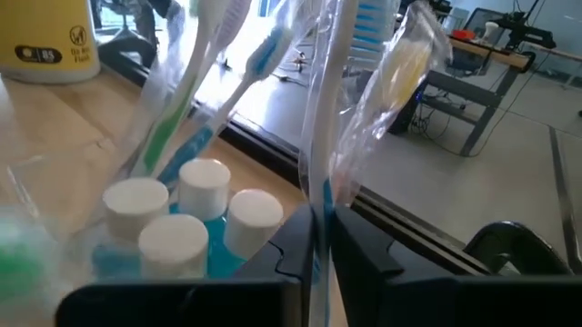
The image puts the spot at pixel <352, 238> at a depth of 7.7 centimeters.
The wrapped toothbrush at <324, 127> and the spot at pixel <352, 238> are 3.9 centimeters apart.
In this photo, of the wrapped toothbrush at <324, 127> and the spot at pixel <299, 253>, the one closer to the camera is the spot at pixel <299, 253>.
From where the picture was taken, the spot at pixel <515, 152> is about 284.1 centimeters away.
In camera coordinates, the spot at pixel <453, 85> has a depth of 253.0 centimeters.
